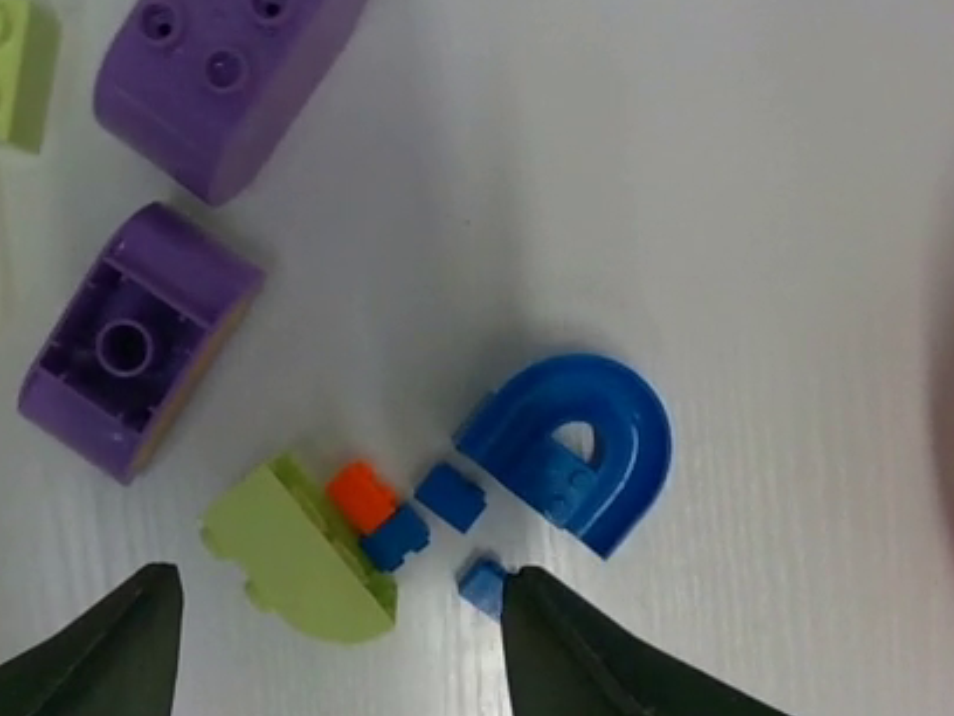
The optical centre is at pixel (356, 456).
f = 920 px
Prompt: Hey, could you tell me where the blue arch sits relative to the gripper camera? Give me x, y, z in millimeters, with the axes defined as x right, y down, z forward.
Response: (57, 10, 219)

